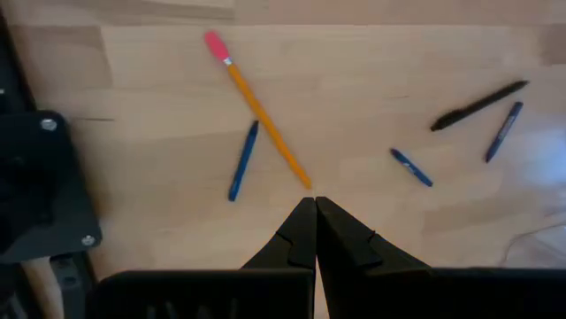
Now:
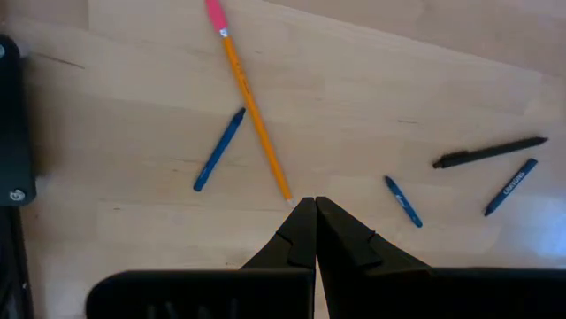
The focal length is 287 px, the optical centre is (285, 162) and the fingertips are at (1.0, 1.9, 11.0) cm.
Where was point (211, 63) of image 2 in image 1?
[221, 89]
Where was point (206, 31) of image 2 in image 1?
[211, 63]
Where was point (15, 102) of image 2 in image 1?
[71, 164]
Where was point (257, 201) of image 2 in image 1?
[284, 198]
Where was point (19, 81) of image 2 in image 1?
[70, 146]
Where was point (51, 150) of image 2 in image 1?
[103, 195]
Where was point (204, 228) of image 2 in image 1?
[244, 232]
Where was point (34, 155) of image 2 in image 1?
[92, 203]
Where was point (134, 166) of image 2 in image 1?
[175, 193]
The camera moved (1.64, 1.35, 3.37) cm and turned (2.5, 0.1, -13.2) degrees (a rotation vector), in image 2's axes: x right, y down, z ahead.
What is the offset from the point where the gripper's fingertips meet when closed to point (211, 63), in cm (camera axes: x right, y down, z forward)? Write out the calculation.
Same point in image 1: (221, 89)
Lens distortion: small
Without the rotation = (221, 89) rotated by (-2.5, -0.1, 13.2) degrees = (238, 90)
Parallax in x = 238 - 211 = 27 px
Pixels from centre = 238 - 285 = -47 px
Depth = (focal length * move right - pixels from centre * move ahead) / parallax = (287 * 1.64 - (-47) * 3.37) / 27 = (470.68 - (-158.39)) / 27 = 629.07 / 27 = 23.3 cm
Right of the camera = (x - centre x) * depth / focal length = (211 - 285) * 23.3 / 287 = -6.0 cm
Down from the camera = (y - centre y) * depth / focal length = (63 - 162) * 23.3 / 287 = -8.0 cm
From the fingertips = (right, down, depth) - fingertips = (-6.0, -8.0, 23.3) - (1.0, 1.9, 11.0) = (-7.0, -9.9, 12.3) cm
Between the fingers? no
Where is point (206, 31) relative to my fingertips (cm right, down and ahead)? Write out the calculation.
Same point in image 1: (211, 63)
Lens distortion: small
Without the rotation = (211, 63) rotated by (-2.5, -0.1, 13.2) degrees = (234, 63)
Parallax in y = 63 - 31 = 32 px
Pixels from centre = 63 - 162 = -99 px
Depth = (focal length * move down - pixels from centre * move ahead) / parallax = (287 * 1.35 - (-99) * 3.37) / 32 = (387.45 - (-333.63)) / 32 = 721.08 / 32 = 22.5 cm
Right of the camera = (x - centre x) * depth / focal length = (206 - 285) * 22.5 / 287 = -6.2 cm
Down from the camera = (y - centre y) * depth / focal length = (31 - 162) * 22.5 / 287 = -10.3 cm
From the fingertips = (right, down, depth) - fingertips = (-6.2, -10.3, 22.5) - (1.0, 1.9, 11.0) = (-7.2, -12.2, 11.5) cm
Between the fingers? no
